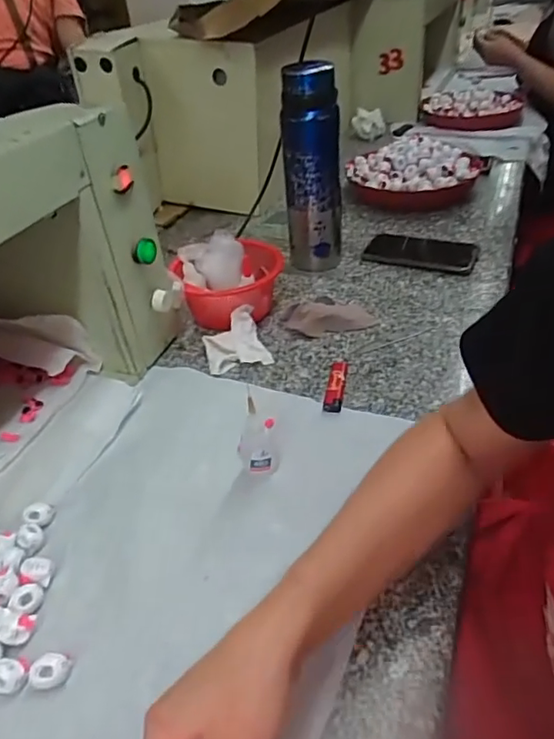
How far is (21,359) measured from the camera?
63.0 cm

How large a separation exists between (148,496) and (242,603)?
0.14m

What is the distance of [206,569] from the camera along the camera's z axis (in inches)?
17.80

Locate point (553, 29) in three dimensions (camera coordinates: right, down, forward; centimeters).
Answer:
(68.3, -83.9, 136.1)

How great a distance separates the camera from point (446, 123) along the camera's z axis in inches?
50.04

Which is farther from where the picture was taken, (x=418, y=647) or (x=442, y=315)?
(x=442, y=315)

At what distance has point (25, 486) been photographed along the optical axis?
1.728ft

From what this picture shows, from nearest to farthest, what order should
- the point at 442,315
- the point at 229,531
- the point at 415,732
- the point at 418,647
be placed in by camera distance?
the point at 415,732
the point at 418,647
the point at 229,531
the point at 442,315

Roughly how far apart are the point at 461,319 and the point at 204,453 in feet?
1.22

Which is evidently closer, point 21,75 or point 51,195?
point 51,195

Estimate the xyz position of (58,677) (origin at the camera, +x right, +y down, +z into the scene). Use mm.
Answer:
(-152, 214, 384)

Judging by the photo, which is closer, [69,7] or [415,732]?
[415,732]

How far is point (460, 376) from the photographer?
24.06 inches

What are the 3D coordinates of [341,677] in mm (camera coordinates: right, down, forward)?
(44, 210, 376)

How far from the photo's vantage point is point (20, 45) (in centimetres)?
160.0

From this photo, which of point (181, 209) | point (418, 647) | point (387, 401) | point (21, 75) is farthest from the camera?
point (21, 75)

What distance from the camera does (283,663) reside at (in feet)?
0.92

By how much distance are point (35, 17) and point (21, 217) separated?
1552 millimetres

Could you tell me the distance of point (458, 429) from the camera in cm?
38.1

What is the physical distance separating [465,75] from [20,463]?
1.80 meters

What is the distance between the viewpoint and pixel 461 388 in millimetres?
594

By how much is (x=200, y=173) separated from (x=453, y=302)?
1.849ft

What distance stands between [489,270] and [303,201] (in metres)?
0.28
